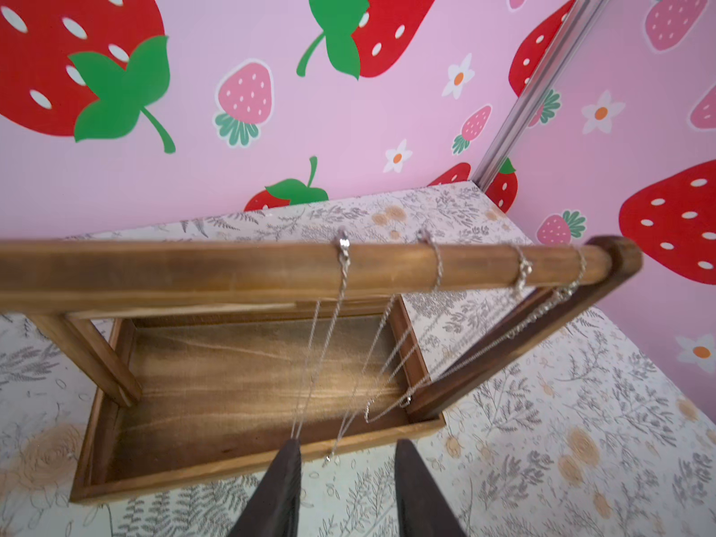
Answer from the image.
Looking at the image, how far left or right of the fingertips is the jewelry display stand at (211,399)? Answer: 13.5 centimeters left
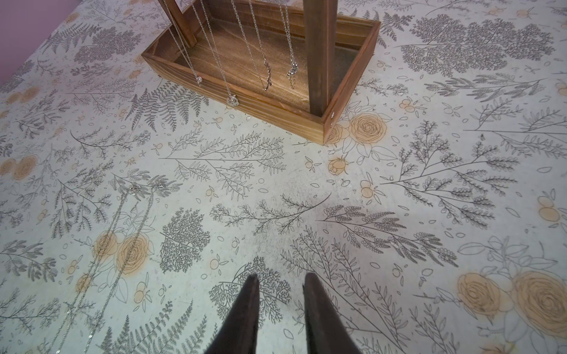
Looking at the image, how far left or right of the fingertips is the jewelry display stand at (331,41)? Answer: 3.9 centimeters right
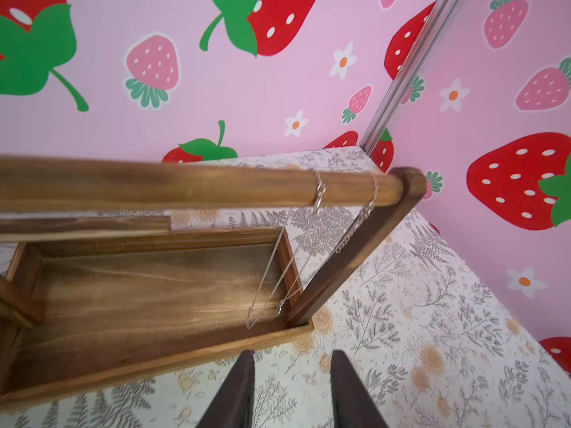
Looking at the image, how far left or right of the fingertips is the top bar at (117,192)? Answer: 6.3 centimeters left
